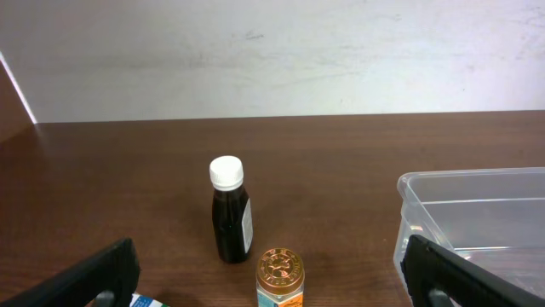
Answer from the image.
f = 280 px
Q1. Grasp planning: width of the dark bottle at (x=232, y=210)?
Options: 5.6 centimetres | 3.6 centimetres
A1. 3.6 centimetres

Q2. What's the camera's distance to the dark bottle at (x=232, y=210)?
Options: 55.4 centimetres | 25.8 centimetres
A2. 25.8 centimetres

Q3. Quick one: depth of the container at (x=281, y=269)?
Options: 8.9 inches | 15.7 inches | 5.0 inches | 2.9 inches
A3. 8.9 inches

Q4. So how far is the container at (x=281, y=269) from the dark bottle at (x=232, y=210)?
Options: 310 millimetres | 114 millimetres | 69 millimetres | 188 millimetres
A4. 69 millimetres

